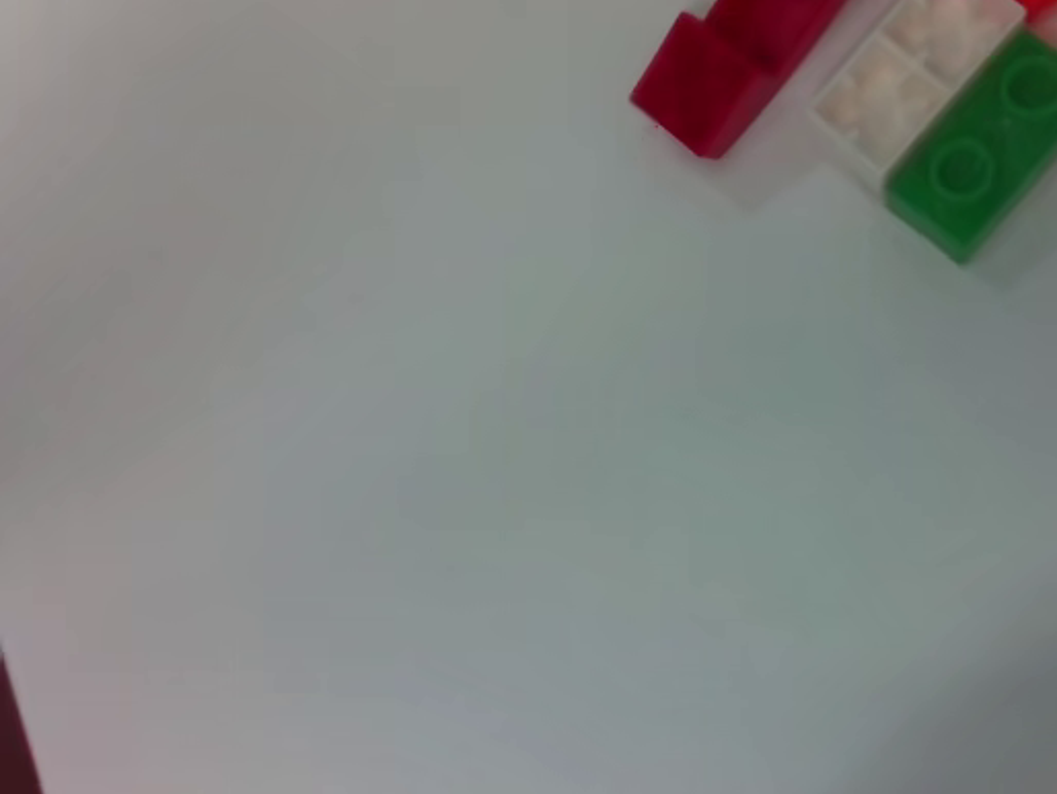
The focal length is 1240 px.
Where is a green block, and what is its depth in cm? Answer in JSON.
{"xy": [994, 142], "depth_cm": 18.7}
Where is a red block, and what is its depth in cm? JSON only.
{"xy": [720, 66], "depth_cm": 19.3}
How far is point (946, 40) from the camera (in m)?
0.188
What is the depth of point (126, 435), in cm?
21.6
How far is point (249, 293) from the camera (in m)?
0.215
